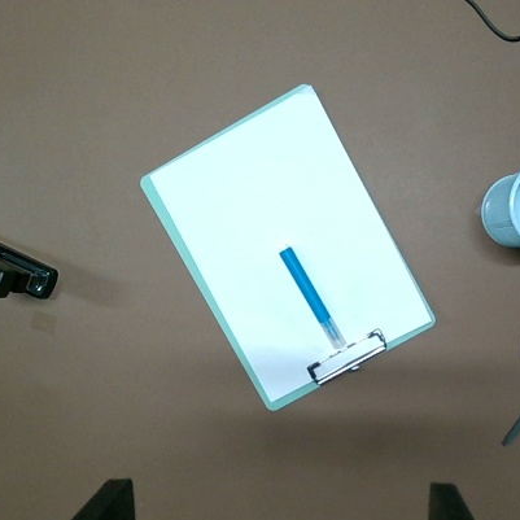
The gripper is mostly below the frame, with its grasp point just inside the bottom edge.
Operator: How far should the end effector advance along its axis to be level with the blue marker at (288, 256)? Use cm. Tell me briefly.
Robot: 41.2 cm more.
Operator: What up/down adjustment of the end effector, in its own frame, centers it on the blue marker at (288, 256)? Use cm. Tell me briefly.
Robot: That's 7.7 cm up, gripper frame.
